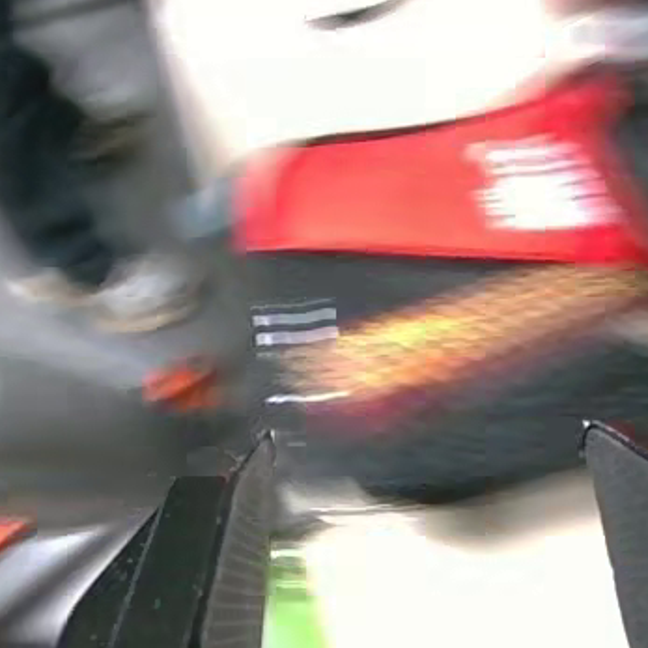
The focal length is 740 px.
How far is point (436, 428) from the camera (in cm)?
17.8
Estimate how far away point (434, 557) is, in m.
0.177
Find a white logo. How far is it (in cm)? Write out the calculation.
Location: (542, 189)
Edges: (476, 192), (600, 177)
Size in the image = √((600 - 476)² + (192 - 177)²) = 125 px
Real size ≈ 3.6 cm
Depth = focal length · real size / size in the image = 740 · 3.6 / 125 = 21.3 cm
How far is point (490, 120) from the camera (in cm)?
22.3
